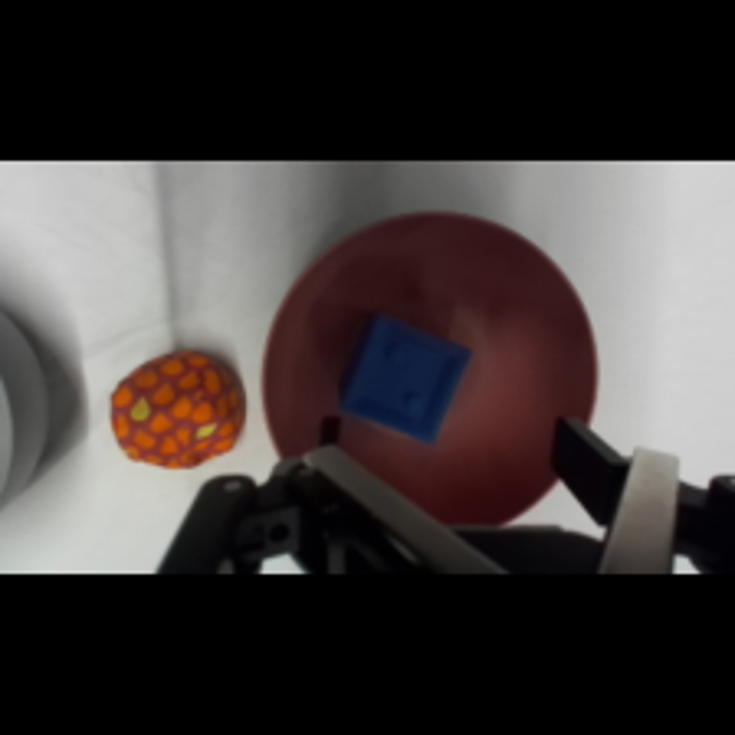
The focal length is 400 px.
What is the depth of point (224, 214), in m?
0.242
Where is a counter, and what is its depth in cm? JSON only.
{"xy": [690, 247], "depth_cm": 26.2}
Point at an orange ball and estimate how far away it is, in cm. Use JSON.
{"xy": [178, 408], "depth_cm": 20.4}
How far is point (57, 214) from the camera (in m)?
0.237
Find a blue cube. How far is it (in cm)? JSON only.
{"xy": [405, 378], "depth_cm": 21.9}
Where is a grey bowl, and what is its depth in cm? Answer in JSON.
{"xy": [24, 411], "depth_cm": 20.7}
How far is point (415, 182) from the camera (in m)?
0.246
